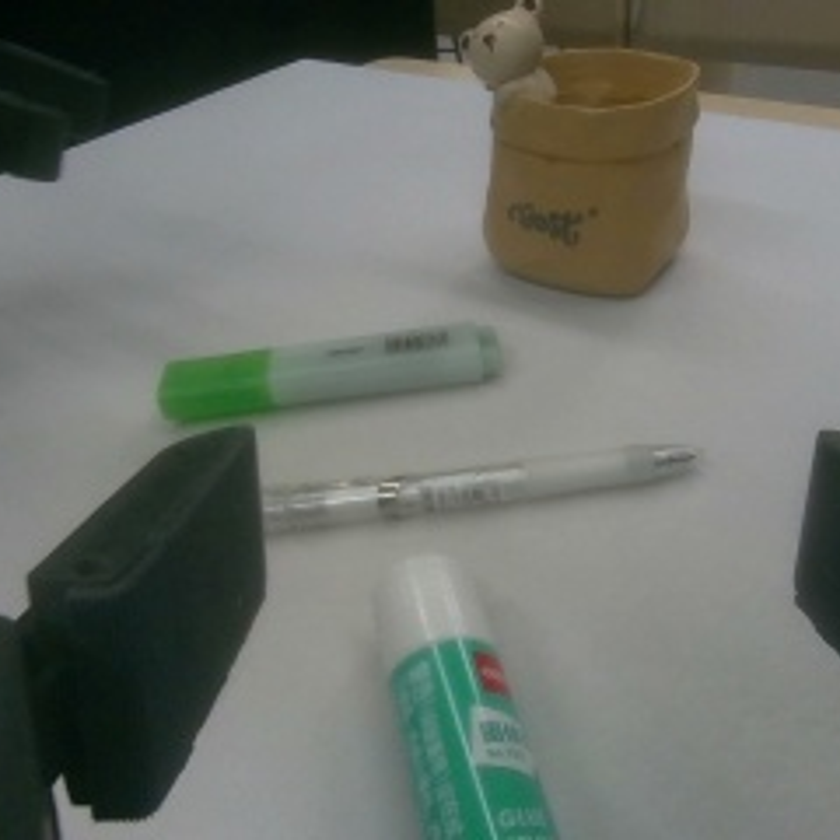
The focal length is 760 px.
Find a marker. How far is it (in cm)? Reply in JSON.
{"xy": [432, 358], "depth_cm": 27.0}
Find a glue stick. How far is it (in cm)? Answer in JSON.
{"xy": [481, 796], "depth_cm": 13.7}
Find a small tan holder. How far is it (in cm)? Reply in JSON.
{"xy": [589, 201], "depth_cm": 28.7}
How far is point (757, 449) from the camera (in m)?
0.237
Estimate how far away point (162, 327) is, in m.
0.329
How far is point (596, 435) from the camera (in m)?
0.249
